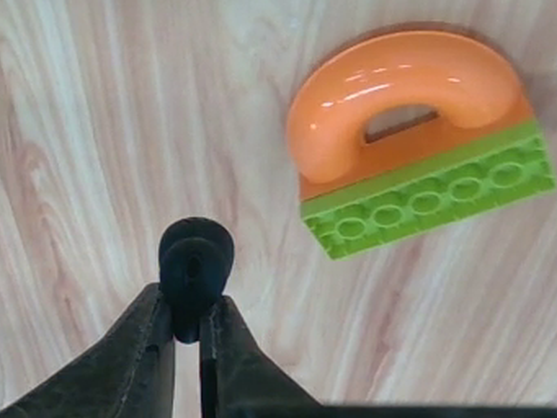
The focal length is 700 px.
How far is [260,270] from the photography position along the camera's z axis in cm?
37.0

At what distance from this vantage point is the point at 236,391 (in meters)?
0.09

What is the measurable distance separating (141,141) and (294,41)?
0.08 metres

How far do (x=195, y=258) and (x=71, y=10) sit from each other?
0.510ft

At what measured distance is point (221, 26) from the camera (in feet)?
0.86

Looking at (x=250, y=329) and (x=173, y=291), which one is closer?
(x=173, y=291)

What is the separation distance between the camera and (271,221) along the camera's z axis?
0.34m

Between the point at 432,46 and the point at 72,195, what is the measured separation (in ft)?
0.57

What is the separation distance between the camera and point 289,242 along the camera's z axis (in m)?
0.35

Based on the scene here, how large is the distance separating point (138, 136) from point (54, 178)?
0.05m

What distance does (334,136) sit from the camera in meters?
0.28

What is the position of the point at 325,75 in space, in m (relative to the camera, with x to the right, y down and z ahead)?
(0.017, -0.050, 0.269)

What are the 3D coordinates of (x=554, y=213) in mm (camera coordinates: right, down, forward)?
(128, 2, 340)

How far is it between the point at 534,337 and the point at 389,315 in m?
0.09

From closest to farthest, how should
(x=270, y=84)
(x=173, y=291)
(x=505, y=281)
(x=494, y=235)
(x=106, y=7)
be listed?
(x=173, y=291) → (x=106, y=7) → (x=270, y=84) → (x=494, y=235) → (x=505, y=281)

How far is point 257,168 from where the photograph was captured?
316mm

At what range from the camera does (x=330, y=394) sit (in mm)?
469

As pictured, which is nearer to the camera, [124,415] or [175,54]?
[124,415]

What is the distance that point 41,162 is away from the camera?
31.0 cm

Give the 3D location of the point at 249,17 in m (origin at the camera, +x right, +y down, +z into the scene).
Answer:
(-0.011, -0.071, 0.259)

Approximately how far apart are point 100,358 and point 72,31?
0.622 feet

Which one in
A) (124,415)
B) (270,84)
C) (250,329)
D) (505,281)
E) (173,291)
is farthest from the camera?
(250,329)

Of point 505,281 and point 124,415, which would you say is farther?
point 505,281
